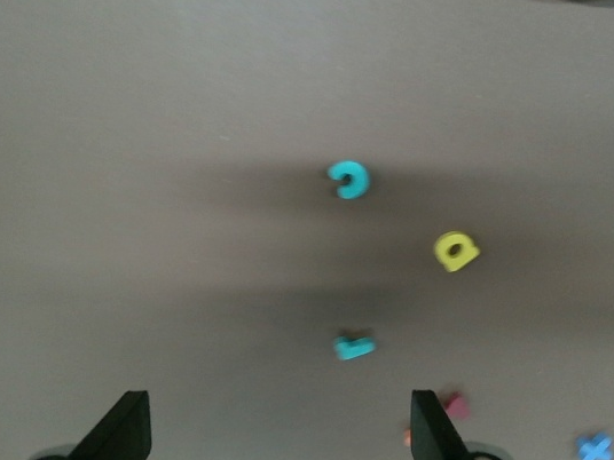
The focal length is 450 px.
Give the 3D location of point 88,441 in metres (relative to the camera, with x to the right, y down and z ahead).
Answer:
(-0.058, 0.056, 0.117)

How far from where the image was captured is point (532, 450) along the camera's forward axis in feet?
1.212

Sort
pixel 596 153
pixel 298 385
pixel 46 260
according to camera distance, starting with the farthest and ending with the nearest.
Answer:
pixel 298 385, pixel 46 260, pixel 596 153

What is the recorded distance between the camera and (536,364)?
1.127 ft

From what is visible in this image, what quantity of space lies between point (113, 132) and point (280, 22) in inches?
5.05

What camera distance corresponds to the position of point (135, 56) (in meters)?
0.276

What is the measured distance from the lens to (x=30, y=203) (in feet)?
1.000

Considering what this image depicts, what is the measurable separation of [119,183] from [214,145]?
71 mm

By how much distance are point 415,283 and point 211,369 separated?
0.557 ft

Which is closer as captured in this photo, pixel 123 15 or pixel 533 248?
pixel 123 15

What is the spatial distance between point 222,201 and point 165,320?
104 mm

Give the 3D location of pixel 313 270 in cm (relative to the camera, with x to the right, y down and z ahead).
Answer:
(0.5, 2.9, 32.0)

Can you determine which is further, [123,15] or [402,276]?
[402,276]

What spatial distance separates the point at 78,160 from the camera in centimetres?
29.6

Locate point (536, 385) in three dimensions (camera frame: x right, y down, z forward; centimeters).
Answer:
(18.3, 12.4, 34.9)

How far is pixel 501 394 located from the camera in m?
0.352

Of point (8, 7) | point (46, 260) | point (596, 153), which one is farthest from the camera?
point (46, 260)

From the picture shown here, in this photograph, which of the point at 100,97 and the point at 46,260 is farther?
the point at 46,260

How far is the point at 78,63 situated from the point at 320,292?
22.0 centimetres

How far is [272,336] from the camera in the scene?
0.336m

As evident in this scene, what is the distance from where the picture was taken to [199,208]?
30.6cm

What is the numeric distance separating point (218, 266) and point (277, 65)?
0.143 m

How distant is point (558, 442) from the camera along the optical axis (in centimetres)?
36.6
